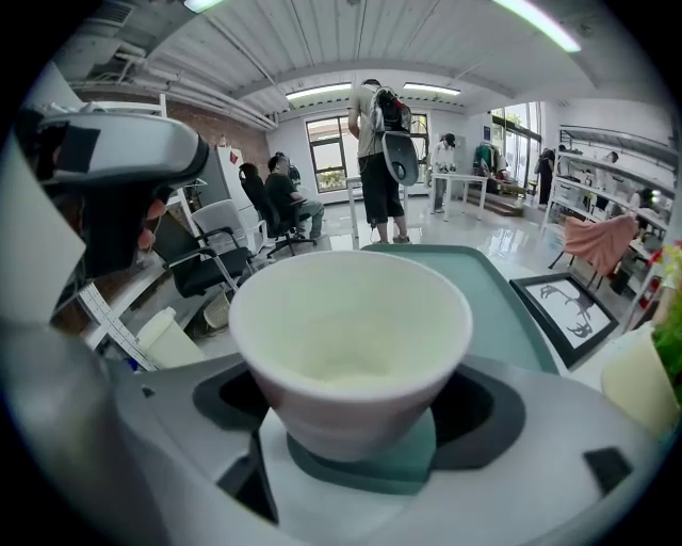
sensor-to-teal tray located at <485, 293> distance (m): 0.2
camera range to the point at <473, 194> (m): 3.1
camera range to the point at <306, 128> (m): 3.4
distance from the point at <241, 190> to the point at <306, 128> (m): 3.2
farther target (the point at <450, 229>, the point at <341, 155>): point at <341, 155>
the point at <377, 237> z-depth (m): 2.1
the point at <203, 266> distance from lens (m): 1.0
